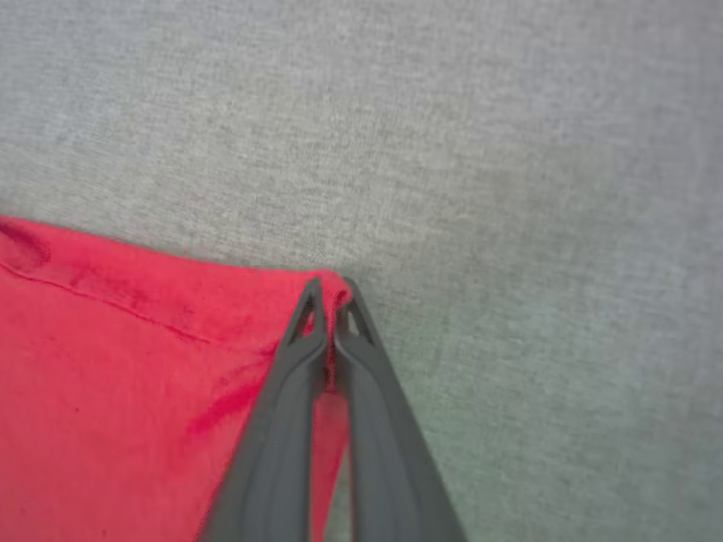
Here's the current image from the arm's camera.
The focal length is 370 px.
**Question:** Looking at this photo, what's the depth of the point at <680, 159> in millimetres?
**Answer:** 119 millimeters

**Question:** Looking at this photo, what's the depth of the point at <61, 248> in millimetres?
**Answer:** 118 millimeters

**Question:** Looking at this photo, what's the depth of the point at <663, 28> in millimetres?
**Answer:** 125 millimeters

